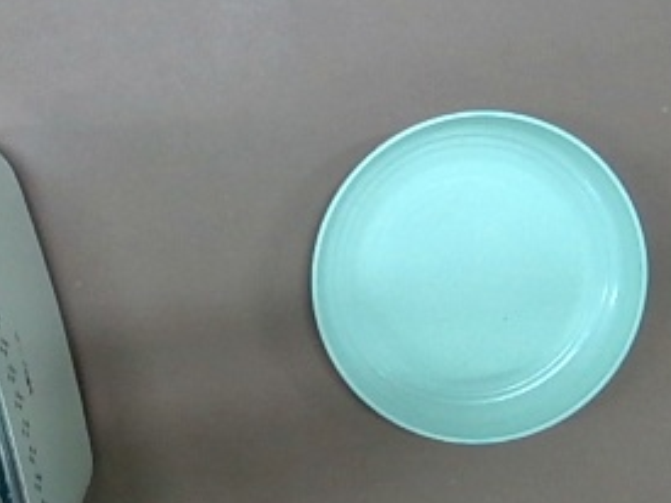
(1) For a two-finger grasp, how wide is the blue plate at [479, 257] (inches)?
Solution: 7.8in
